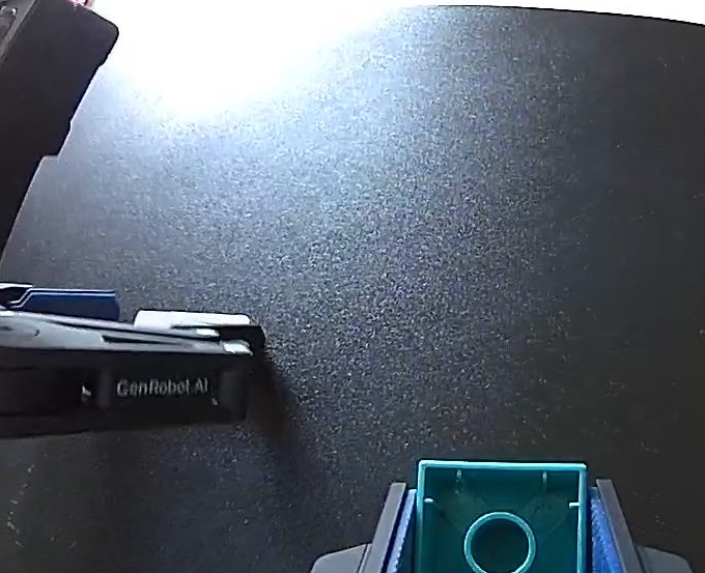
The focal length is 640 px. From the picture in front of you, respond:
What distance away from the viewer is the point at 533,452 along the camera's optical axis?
0.19 m

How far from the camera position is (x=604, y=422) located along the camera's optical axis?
0.608 feet

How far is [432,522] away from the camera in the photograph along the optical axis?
109mm

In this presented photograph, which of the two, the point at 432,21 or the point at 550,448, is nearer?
the point at 550,448

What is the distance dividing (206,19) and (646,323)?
13.86 inches

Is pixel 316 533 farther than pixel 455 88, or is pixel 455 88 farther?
pixel 455 88

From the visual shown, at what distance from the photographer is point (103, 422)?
0.462 feet

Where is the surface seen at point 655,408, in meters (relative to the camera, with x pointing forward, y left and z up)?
(0.182, -0.095, -0.038)

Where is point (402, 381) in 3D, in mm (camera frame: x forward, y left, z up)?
(215, -17, -32)

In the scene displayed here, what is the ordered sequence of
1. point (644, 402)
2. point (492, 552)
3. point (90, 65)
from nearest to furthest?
point (492, 552)
point (90, 65)
point (644, 402)

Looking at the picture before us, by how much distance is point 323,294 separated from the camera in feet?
0.81

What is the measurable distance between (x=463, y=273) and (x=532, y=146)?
68mm

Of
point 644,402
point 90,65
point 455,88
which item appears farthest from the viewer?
point 455,88

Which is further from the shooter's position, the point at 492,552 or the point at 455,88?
the point at 455,88

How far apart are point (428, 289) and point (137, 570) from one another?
0.493ft

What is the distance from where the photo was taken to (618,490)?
0.17 metres

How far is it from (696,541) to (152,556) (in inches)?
7.23

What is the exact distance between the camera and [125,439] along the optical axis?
240 millimetres

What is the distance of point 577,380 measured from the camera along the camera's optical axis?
0.20m

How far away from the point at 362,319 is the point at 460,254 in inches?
1.74

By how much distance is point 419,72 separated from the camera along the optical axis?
0.30 m

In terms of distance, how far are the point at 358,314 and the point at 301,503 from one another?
7.2cm

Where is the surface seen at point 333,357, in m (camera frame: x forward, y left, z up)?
(0.229, 0.007, -0.025)
